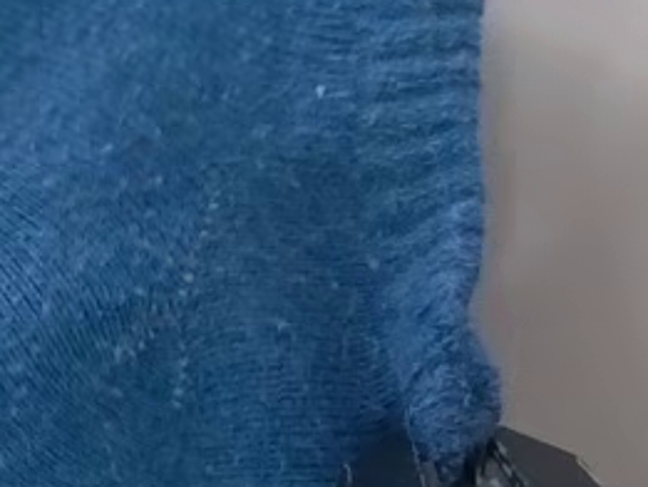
(1) Estimate the camera's range to point x=130, y=185. In centimetres, please. Roughly is fine.
Solution: 10 centimeters
(2) Could you estimate how far point x=294, y=366 is from the camera? In centimetres, please. Roughly is fine.
Solution: 10 centimeters
(3) How distant is point x=415, y=364 from point x=398, y=269? In centimetres, please. Roughly is fine.
Solution: 1 centimeter
(4) Let me know whether point x=36, y=408 is farther from the camera than 20 centimeters. Answer yes or no.
Solution: no
(5) How far are point x=433, y=453 and point x=294, y=366 from each other? In centimetres, please. Roughly is fine.
Solution: 2 centimeters
